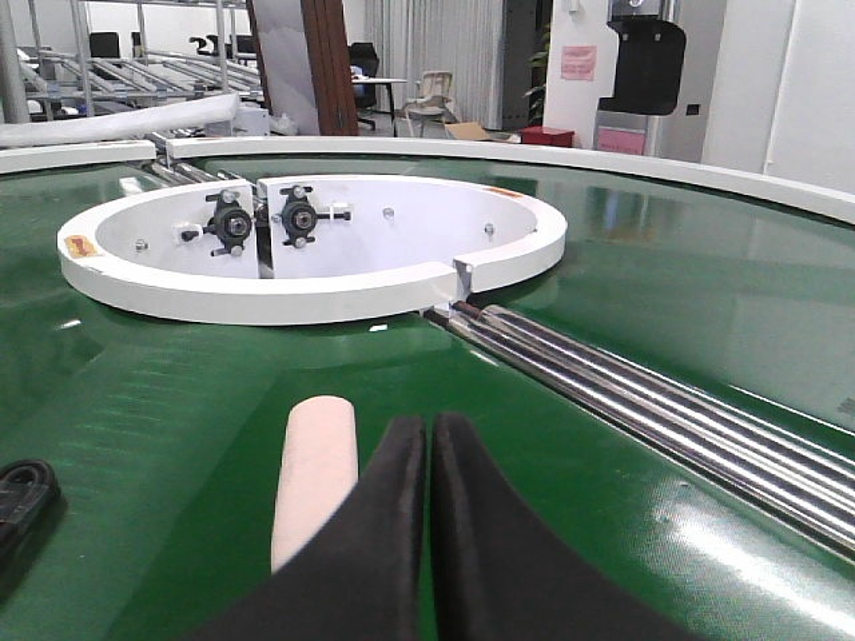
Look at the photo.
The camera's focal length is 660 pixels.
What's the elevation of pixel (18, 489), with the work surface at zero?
about 0.020m
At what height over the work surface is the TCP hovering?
about 0.183m
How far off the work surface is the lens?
about 0.254m
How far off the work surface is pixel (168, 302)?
about 0.023m
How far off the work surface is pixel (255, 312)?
about 0.019m
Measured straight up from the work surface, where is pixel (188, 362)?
about 0.000m
